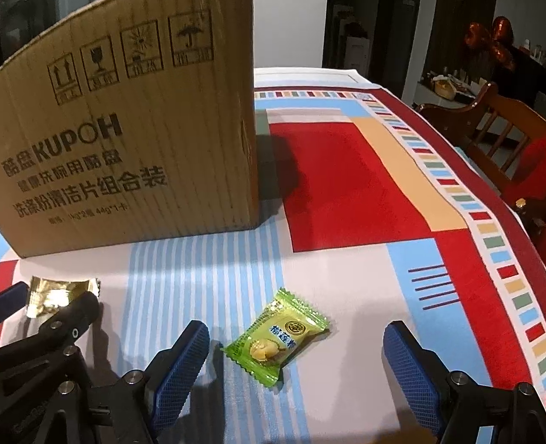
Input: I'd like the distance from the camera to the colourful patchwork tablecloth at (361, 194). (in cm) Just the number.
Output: 19.7
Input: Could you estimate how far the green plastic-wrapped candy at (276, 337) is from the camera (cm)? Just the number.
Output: 11.3
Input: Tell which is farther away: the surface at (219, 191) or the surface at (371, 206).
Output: surface at (371, 206)
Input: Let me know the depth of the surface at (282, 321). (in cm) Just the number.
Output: 11.9
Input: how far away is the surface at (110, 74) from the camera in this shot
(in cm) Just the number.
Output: 8.6
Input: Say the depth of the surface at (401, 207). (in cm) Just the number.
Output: 18.7
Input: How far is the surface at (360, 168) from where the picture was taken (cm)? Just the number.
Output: 22.4
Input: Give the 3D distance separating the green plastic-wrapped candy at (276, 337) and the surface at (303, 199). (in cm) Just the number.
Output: 10.9
